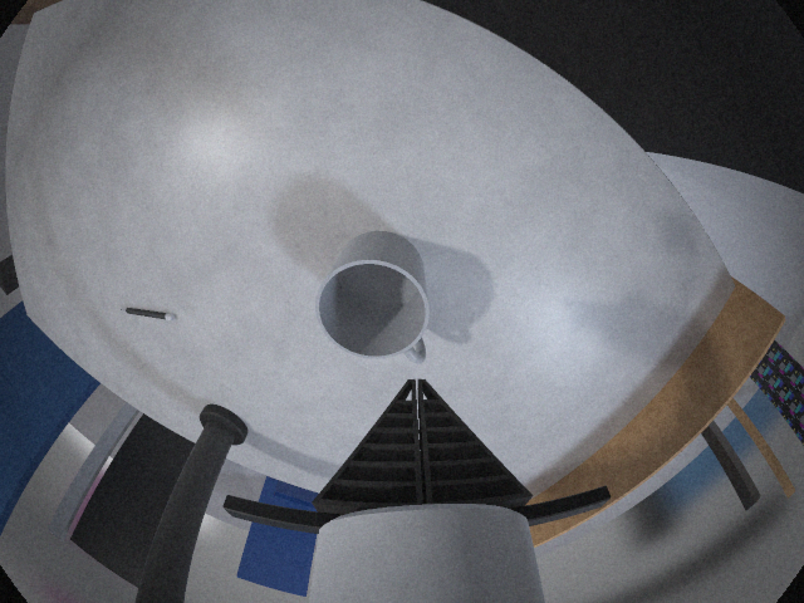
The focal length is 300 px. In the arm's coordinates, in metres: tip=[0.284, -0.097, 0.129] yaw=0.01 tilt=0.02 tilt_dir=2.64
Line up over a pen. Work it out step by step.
Pen: pixel (148, 313)
Going straight down, the gripper lands at: (412, 257)
Error right in the image: about -0.365 m
Error up in the image: about -0.067 m
Image right, in the arm's axes = (cos(yaw), sin(yaw)) = (cos(0.01), sin(0.01)) = (1.000, 0.010)
Image up, in the arm's axes = (-sin(yaw), cos(yaw)) = (-0.010, 1.000)
Move = error right * image right + error up * image up = -0.365 * (1.000, 0.010) + (-0.067) * (-0.010, 1.000) = (-0.364, -0.071) m
Goal = tip + move = (0.284, -0.097) + (-0.364, -0.071) = (-0.080, -0.168) m
Distance to move = sqrt((-0.364)^2 + (-0.071)^2) = 0.371 m
Lined up before the move (within 0.02 m)? 0.371 >= 0.02, so no
